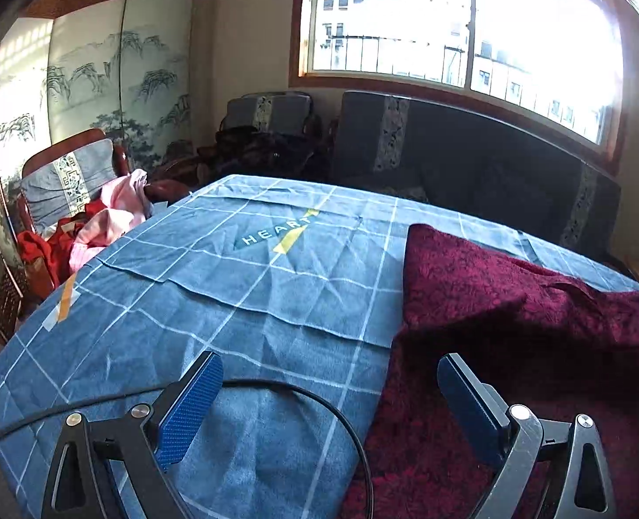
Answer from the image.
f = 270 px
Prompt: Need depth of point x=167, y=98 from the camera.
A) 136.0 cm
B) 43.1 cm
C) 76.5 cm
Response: A

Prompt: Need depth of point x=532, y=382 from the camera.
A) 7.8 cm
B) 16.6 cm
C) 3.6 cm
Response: B

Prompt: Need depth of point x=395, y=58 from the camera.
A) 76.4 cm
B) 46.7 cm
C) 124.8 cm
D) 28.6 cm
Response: C

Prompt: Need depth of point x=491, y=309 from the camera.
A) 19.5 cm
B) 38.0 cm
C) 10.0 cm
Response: A

